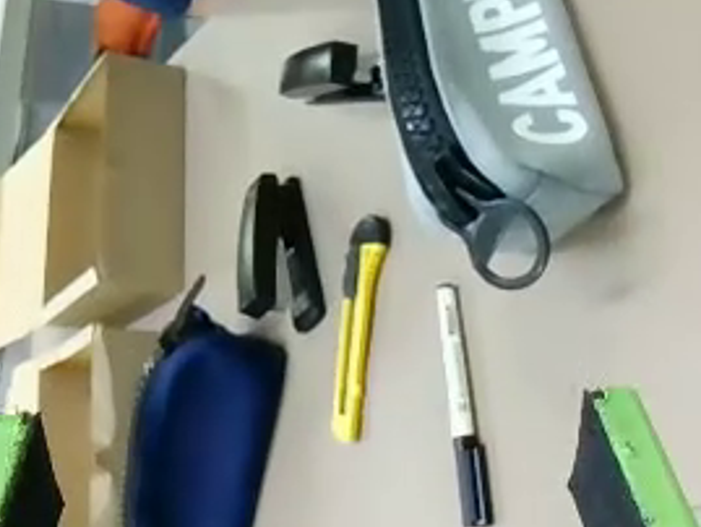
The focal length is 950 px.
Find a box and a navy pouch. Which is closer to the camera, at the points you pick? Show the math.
Box: at (118, 176), depth ≈ 88.9 cm
Navy pouch: at (207, 413), depth ≈ 67.8 cm
Depths: 67.8 < 88.9
Closer: navy pouch
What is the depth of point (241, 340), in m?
0.682
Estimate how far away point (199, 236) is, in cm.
87.6
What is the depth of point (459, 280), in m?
0.535
